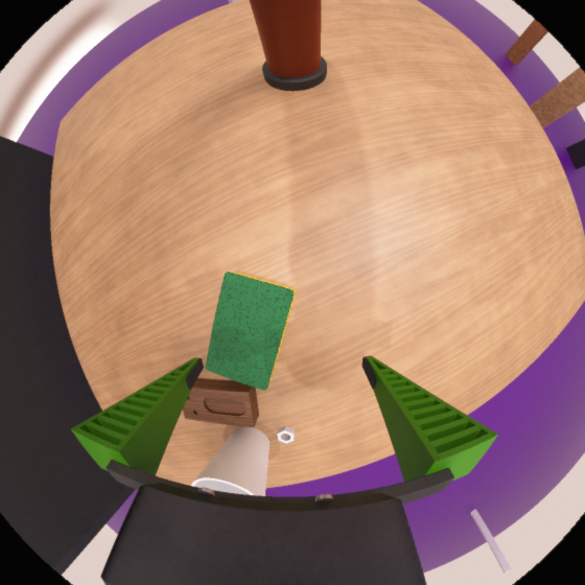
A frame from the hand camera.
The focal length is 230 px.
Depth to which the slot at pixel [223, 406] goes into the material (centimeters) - 0.5 centimetres
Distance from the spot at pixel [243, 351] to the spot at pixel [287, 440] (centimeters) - 13.5 centimetres
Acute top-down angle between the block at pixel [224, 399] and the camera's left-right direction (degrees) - 3 degrees
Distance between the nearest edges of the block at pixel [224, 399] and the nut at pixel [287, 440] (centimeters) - 3.1 centimetres
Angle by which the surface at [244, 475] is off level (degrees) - 84 degrees
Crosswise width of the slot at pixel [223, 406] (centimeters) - 2.4 centimetres
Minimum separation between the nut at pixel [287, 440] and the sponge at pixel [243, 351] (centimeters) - 6.9 centimetres
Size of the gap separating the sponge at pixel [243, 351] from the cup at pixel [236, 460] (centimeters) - 7.5 centimetres
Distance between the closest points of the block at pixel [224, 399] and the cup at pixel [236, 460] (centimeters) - 1.8 centimetres
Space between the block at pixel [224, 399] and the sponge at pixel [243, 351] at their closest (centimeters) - 0.9 centimetres
